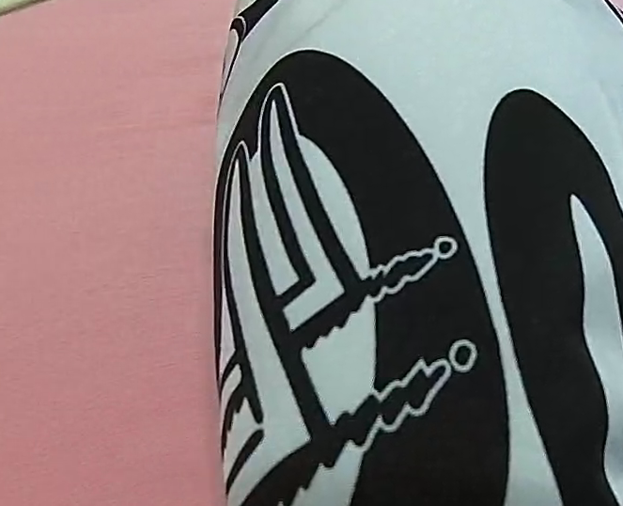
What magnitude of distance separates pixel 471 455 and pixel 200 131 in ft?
0.802

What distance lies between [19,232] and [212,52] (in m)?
0.137

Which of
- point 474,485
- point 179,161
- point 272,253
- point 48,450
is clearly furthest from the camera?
point 179,161

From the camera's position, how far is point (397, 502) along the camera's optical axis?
6.3cm

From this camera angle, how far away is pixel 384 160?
0.083 metres

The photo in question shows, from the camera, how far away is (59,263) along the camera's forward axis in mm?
245

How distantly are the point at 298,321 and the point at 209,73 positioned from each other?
24.9cm

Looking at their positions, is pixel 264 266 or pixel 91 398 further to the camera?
pixel 91 398

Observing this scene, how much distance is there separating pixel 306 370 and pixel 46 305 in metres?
0.201

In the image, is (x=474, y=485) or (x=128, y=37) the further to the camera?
(x=128, y=37)

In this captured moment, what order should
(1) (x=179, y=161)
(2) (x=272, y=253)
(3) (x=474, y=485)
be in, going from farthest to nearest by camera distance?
(1) (x=179, y=161)
(2) (x=272, y=253)
(3) (x=474, y=485)

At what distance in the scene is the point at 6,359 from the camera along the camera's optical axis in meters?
0.227

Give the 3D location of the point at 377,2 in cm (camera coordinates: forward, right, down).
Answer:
(9.8, 0.9, -4.5)

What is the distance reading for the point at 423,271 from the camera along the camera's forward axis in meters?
0.075

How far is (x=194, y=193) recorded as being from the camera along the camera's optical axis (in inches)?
10.48

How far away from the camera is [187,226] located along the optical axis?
0.259 m

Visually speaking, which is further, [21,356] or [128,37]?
[128,37]

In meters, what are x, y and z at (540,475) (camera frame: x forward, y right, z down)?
(0.063, 0.027, 0.027)

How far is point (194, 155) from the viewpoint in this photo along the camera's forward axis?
0.902 ft

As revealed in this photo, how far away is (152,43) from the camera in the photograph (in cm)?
30.7

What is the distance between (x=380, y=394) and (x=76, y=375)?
19.5 centimetres

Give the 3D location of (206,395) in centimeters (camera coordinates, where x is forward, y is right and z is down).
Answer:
(23.0, -4.4, 5.5)
